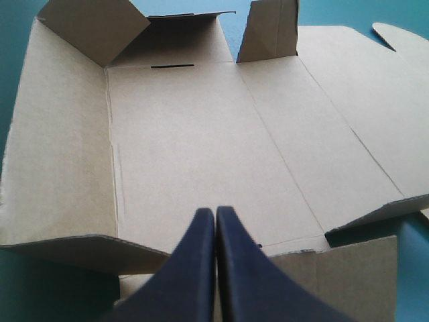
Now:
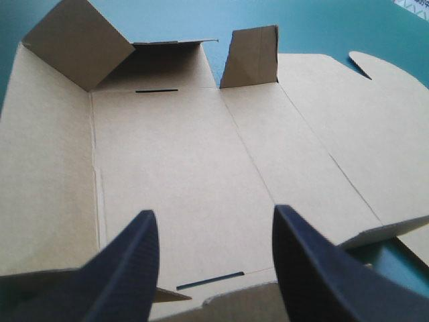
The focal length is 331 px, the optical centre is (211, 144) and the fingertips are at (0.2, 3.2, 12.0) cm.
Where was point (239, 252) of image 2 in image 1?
[257, 225]
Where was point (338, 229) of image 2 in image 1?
[359, 202]
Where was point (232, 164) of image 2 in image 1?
[249, 138]
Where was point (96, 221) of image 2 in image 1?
[114, 194]
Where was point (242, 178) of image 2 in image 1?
[259, 153]
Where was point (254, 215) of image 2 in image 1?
[272, 189]
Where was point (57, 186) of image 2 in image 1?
[75, 160]
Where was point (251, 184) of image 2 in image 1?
[268, 159]
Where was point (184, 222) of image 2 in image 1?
[201, 195]
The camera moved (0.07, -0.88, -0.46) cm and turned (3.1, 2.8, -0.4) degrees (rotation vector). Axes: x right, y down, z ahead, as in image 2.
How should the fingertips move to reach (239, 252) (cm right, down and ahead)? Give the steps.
Same point in image 1: (257, 225)
Lens distortion: small
Corrected for the turn = (257, 225) rotated by (-3.1, -2.8, 0.4) degrees = (241, 244)
Parallax in y = 244 − 252 = -8 px, too small to triangulate
Depth ≈ 30.6 cm
Right of the camera = (x − centre x) × depth / focal length = (239 − 211) × 30.6 / 331 = 2.6 cm
Down from the camera = (y − centre y) × depth / focal length = (252 − 144) × 30.6 / 331 = 10.0 cm
From the fingertips = (right, down, depth) − fingertips = (2.6, 10.0, 30.6) − (0.2, 3.2, 12.0) = (2.4, 6.8, 18.6) cm
Between the fingers? no
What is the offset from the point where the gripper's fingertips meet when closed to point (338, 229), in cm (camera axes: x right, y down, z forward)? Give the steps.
Same point in image 1: (359, 202)
Lens distortion: small
Corrected for the turn = (359, 202) rotated by (-3.1, -2.8, 0.4) degrees = (341, 220)
Parallax in y = 220 − 229 = -9 px, too small to triangulate
Depth ≈ 34.0 cm
Right of the camera ≈ 12.9 cm
Down from the camera ≈ 8.6 cm
From the fingertips = (right, down, depth) − fingertips = (12.9, 8.6, 34.0) − (0.2, 3.2, 12.0) = (12.7, 5.4, 22.0) cm
Between the fingers? no
